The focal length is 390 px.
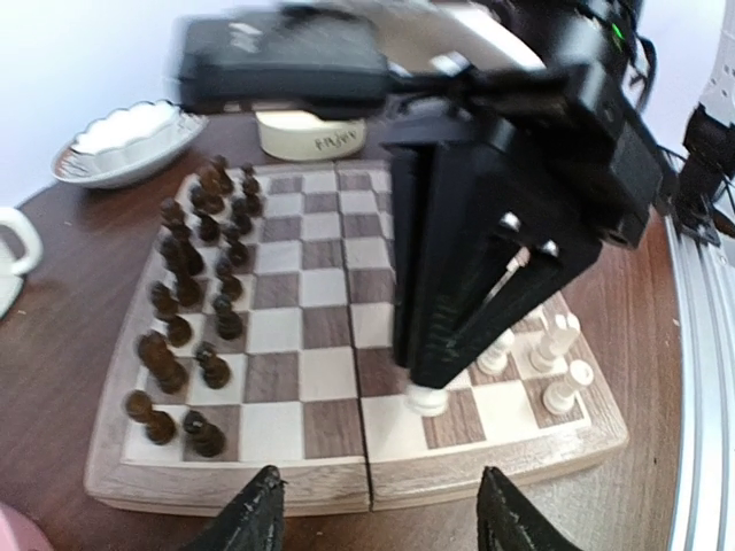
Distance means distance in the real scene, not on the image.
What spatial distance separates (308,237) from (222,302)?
0.095m

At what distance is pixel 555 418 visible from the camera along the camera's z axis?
0.180 meters

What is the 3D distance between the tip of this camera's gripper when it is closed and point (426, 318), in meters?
0.051

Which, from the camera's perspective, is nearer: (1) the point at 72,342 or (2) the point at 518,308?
(2) the point at 518,308

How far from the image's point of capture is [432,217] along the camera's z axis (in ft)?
0.340

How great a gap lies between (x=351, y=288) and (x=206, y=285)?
0.095 meters

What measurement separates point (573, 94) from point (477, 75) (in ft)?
0.131

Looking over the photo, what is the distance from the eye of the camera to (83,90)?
1.240 feet

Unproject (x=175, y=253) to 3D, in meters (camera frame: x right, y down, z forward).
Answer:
(-0.115, -0.019, 0.198)

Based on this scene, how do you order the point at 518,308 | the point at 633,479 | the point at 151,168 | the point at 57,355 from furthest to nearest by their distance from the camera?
1. the point at 151,168
2. the point at 57,355
3. the point at 633,479
4. the point at 518,308

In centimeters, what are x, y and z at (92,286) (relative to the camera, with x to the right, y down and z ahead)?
(-23.4, 0.0, 25.9)

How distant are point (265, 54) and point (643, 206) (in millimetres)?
104

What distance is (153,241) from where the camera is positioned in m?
0.299

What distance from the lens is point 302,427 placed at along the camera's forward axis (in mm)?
173

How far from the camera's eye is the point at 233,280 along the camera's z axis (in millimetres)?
222

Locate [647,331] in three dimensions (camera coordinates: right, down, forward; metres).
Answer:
(0.213, 0.035, 0.255)

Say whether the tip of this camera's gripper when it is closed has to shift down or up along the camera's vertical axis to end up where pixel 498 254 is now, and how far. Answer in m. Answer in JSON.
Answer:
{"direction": "up", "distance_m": 0.064}

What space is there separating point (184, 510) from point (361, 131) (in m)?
0.399

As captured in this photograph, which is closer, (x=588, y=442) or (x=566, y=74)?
(x=566, y=74)

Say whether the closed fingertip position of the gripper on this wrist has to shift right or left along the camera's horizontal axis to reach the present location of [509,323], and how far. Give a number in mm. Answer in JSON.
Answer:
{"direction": "right", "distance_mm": 44}

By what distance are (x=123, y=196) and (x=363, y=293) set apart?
30.7 cm

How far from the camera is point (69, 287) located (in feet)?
0.840

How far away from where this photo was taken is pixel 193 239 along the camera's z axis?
0.867 feet

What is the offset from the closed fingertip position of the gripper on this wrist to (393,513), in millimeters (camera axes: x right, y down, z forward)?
(6, 59, 75)

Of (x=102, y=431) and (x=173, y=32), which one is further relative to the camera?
(x=173, y=32)

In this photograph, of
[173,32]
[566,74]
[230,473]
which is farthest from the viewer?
[173,32]

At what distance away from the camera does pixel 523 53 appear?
0.085 m
